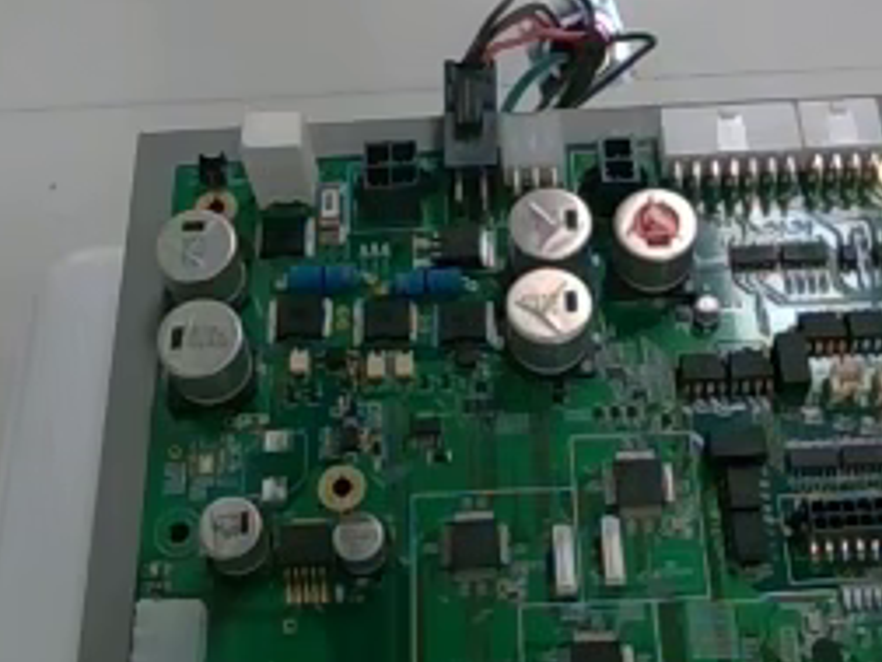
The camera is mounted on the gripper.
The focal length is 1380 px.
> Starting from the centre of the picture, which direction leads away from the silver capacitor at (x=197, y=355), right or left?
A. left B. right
B.
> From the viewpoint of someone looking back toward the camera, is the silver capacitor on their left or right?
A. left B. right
B.
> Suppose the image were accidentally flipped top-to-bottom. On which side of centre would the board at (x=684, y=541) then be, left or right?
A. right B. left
A.
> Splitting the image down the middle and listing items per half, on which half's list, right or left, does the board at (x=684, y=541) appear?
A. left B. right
B.
